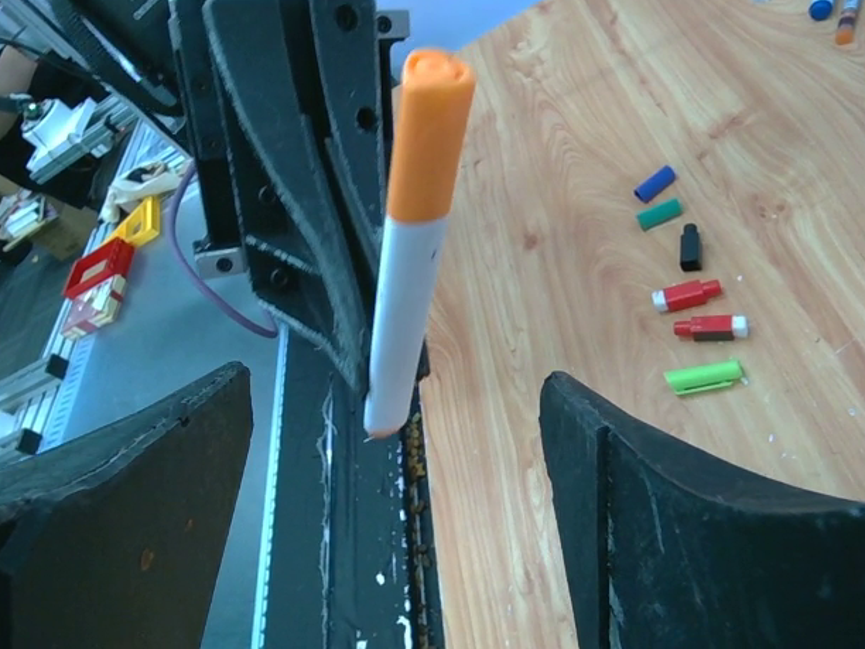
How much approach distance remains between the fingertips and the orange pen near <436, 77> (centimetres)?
0.6 cm
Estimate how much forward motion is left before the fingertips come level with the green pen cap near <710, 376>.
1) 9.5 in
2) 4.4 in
2) 4.4 in
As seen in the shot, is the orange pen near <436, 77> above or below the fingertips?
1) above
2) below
1) above
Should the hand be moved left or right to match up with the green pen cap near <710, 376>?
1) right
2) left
1) right
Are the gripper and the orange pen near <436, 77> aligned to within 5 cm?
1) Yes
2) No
2) No
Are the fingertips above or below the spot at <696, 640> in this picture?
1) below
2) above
2) above
